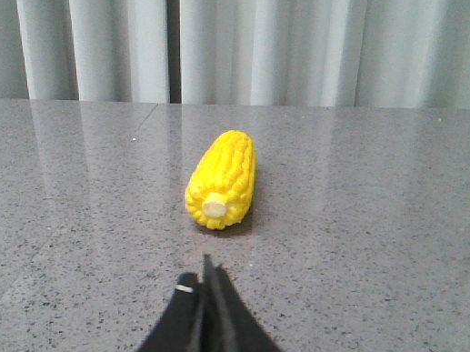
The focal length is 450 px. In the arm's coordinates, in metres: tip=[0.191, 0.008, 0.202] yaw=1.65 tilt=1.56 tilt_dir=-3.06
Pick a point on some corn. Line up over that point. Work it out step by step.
Corn: pixel (223, 179)
Spot straight below the gripper: below the image
Error right in the image ≈ 0.012 m
Error up in the image ≈ 0.208 m
Image right, in the arm's axes = (cos(yaw), sin(yaw)) = (cos(1.65), sin(1.65)) = (-0.079, 0.997)
Image up, in the arm's axes = (-sin(yaw), cos(yaw)) = (-0.997, -0.079)
Move = error right × image right + error up × image up = 0.012 × (-0.079, 0.997) + 0.208 × (-0.997, -0.079) = (-0.208, -0.004) m
New position = tip + move = (0.191, 0.008) + (-0.208, -0.004) = (-0.017, 0.004) m
Distance to move = √((-0.208)² + (-0.004)²) = 0.208 m
Already lined up (within 0.02 m)? 0.208 ≥ 0.02, so no
